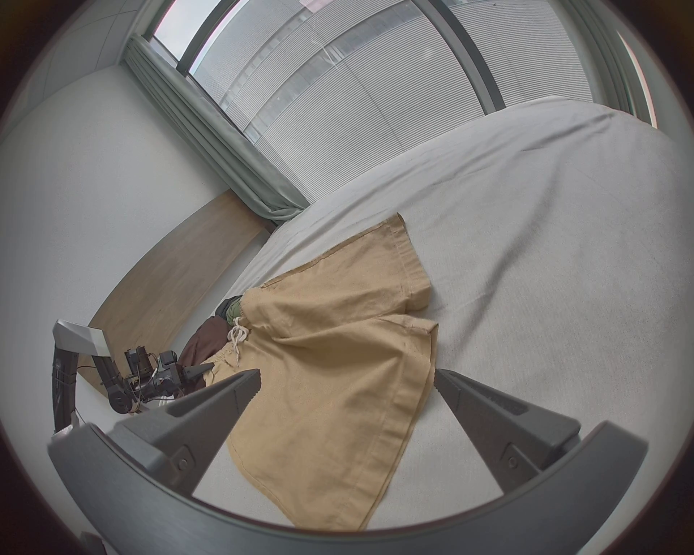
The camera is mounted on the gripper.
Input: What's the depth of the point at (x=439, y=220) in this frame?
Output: 271 mm.
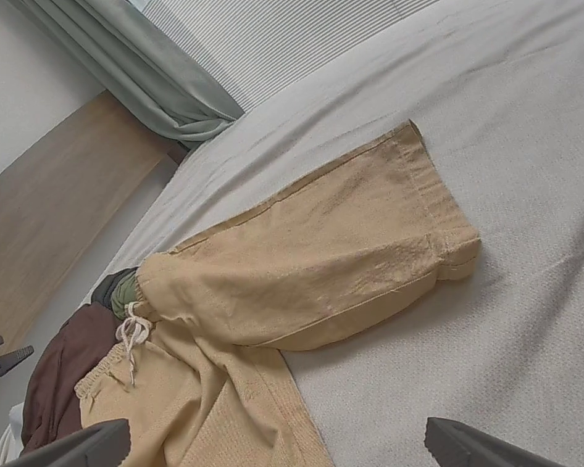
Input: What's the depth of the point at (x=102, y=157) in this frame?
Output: 1105 mm.
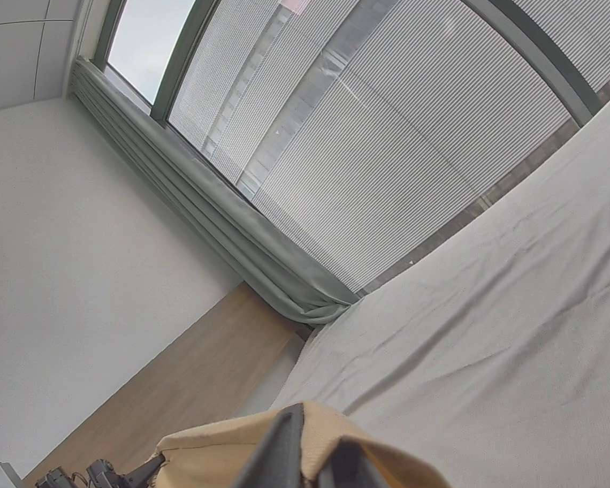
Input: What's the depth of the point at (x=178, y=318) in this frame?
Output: 1178 mm.
